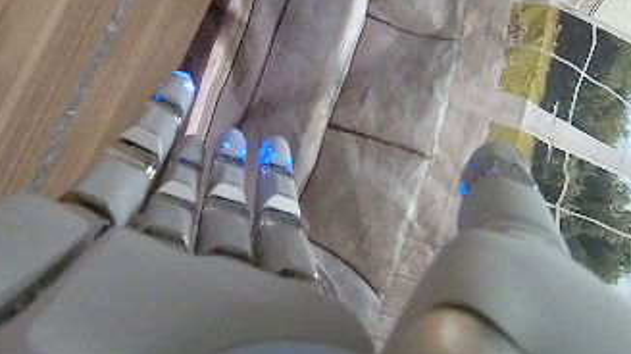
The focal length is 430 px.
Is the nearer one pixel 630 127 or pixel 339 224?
pixel 339 224

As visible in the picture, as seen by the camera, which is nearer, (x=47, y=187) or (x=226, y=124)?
(x=47, y=187)

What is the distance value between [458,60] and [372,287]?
12.72 inches

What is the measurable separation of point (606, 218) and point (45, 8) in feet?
2.305

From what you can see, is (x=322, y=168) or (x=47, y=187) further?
(x=322, y=168)

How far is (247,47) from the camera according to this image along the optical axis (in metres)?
0.600

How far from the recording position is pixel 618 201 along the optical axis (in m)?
0.649

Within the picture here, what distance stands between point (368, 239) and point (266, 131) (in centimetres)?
20.0

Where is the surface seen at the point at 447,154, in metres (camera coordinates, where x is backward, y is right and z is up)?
(-0.601, 0.174, 0.029)

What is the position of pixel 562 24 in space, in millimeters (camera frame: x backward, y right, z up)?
(-644, 348, 204)

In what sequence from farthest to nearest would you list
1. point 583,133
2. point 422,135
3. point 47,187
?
1. point 583,133
2. point 422,135
3. point 47,187

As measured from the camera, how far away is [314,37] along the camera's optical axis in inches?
24.69

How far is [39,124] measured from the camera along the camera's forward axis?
0.846ft

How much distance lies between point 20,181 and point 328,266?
16.83 inches

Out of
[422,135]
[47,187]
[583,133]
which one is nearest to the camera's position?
[47,187]

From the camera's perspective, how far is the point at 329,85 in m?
0.625

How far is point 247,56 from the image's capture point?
602mm

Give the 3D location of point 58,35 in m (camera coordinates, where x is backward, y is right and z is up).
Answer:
(-0.236, -0.153, 0.078)

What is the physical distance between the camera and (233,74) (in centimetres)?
59.8

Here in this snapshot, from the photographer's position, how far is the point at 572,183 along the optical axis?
2.062ft

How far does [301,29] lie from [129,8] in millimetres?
341

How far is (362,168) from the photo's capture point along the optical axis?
23.69 inches

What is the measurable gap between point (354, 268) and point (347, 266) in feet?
0.036
